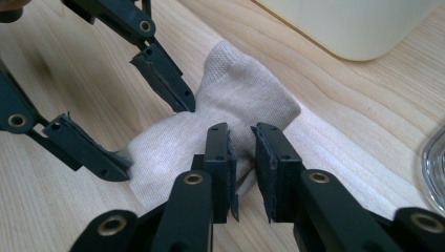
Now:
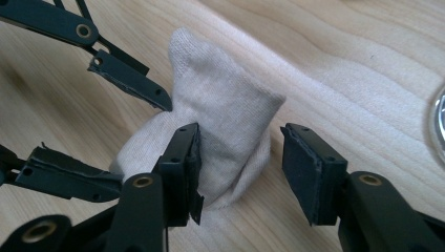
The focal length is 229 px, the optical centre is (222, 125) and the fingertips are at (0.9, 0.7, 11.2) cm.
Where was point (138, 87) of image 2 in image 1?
[172, 84]
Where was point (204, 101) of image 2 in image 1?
[233, 103]
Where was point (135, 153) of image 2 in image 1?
[150, 143]
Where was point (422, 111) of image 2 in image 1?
[410, 158]
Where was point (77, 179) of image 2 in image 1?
[93, 149]
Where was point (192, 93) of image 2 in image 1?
[222, 96]
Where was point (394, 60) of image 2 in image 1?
[386, 114]
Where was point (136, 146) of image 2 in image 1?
[152, 136]
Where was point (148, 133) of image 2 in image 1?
[166, 126]
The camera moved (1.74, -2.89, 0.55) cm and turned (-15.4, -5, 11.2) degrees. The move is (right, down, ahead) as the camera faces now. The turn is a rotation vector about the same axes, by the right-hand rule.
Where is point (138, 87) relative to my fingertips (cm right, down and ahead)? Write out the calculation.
In image 1: (172, 84)
Lens distortion: small
With the camera's turn undone = (172, 84) rotated by (15.4, 5, -11.2) degrees = (176, 27)
Parallax in y = 27 - 87 = -60 px
Pixels from centre = 27 - 125 = -98 px
Depth = (focal length * move down - pixels from centre * move ahead) / parallax = (229 * (-2.89) - (-98) * 0.55) / (-60) = (-661.81 - (-53.9)) / (-60) = -607.91 / (-60) = 10.1 cm
Right of the camera = (x - centre x) * depth / focal length = (138 - 222) * 10.1 / 229 = -3.7 cm
Down from the camera = (y - centre y) * depth / focal length = (87 - 125) * 10.1 / 229 = -1.7 cm
From the fingertips = (right, down, depth) - fingertips = (-3.7, -1.7, 10.1) - (0.9, 0.7, 11.2) = (-4.6, -2.4, -1.1) cm
If I closed now, would that point be between the fingertips? no
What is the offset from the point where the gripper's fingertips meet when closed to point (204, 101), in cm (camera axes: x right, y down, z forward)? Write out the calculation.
In image 1: (233, 103)
Lens distortion: small
With the camera's turn undone = (233, 103) rotated by (15.4, 5, -11.2) degrees = (243, 34)
Parallax in y = 34 - 101 = -67 px
Pixels from centre = 34 - 125 = -91 px
Depth = (focal length * move down - pixels from centre * move ahead) / parallax = (229 * (-2.89) - (-91) * 0.55) / (-67) = (-661.81 - (-50.05)) / (-67) = -611.76 / (-67) = 9.1 cm
Right of the camera = (x - centre x) * depth / focal length = (204 - 222) * 9.1 / 229 = -0.7 cm
Down from the camera = (y - centre y) * depth / focal length = (101 - 125) * 9.1 / 229 = -1.0 cm
From the fingertips = (right, down, depth) - fingertips = (-0.7, -1.0, 9.1) - (0.9, 0.7, 11.2) = (-1.6, -1.7, -2.1) cm
If I closed now, would that point be between the fingertips? no
